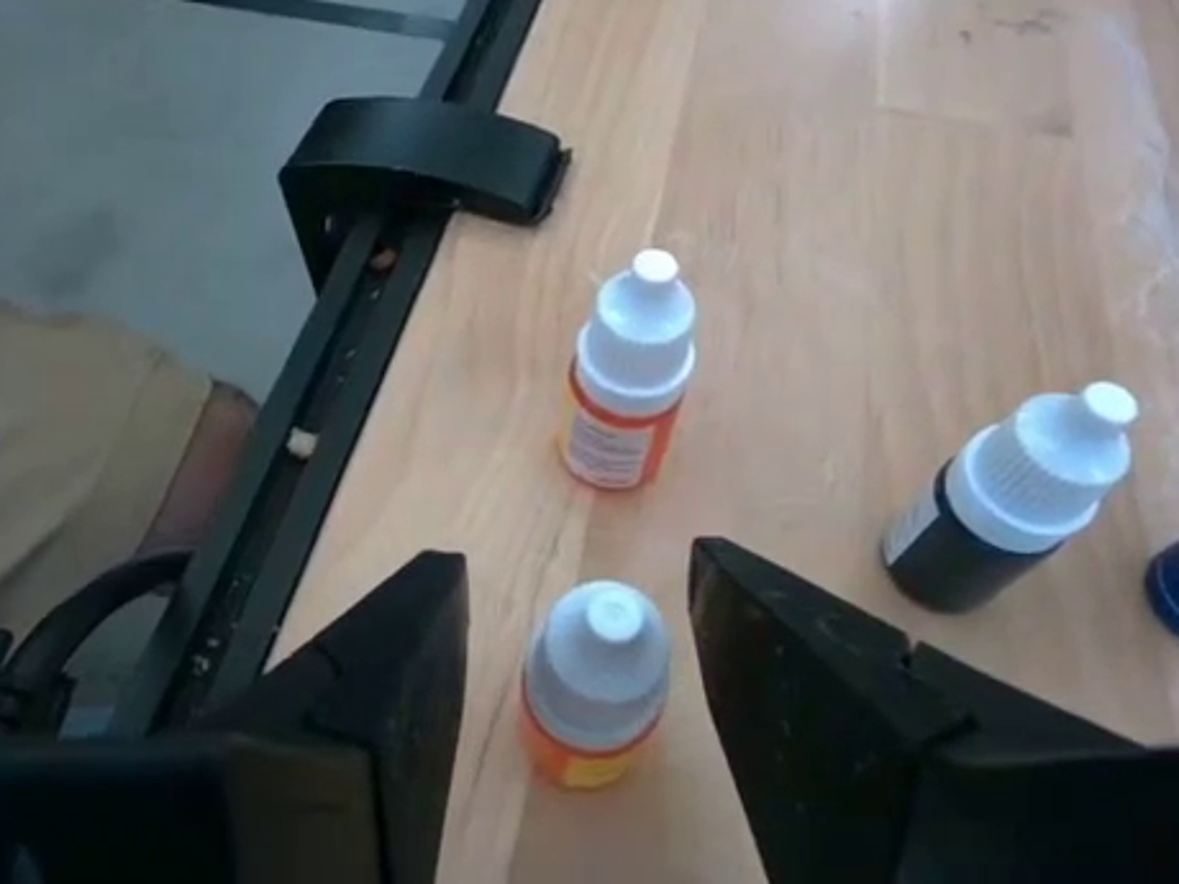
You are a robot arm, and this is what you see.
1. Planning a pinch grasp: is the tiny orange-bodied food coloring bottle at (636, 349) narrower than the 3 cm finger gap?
yes
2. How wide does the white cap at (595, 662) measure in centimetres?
around 1.7 cm
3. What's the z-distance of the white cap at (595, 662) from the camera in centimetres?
around 9.3 cm
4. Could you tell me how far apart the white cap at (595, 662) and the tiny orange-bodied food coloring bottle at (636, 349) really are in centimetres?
around 4.5 cm
